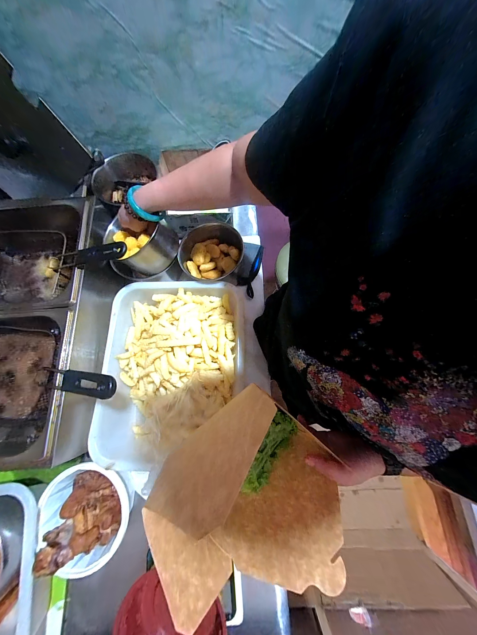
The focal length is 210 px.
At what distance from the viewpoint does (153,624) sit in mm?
375

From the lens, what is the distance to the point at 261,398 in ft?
0.859

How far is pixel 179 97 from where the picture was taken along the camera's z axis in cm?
48.4

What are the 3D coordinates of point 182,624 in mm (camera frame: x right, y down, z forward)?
(-47, 260, 176)

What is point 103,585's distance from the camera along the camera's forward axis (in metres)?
0.413

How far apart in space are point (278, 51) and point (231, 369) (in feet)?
2.130

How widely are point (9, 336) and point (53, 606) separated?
0.560 meters

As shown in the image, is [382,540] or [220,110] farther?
[382,540]

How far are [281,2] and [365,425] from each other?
26.67 inches

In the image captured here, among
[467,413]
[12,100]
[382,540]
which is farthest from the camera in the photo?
[382,540]

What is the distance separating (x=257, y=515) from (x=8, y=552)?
43.3 cm

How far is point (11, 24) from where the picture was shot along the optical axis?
38.3 centimetres

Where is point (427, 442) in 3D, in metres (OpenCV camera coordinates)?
(0.166, 0.110, 0.184)

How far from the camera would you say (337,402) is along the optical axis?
23.1cm

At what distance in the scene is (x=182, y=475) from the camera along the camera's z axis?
210 mm

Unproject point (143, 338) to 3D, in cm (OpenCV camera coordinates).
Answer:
(-21.3, 4.7, 47.1)

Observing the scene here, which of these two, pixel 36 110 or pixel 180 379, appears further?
pixel 36 110

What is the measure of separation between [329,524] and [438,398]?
20.3cm

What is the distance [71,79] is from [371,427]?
837 millimetres

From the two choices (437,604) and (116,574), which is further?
(437,604)

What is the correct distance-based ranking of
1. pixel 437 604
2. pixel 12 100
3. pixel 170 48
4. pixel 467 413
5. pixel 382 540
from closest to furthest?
1. pixel 467 413
2. pixel 170 48
3. pixel 12 100
4. pixel 437 604
5. pixel 382 540

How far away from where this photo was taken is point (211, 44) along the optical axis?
40.3 centimetres

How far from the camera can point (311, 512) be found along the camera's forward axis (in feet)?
0.860
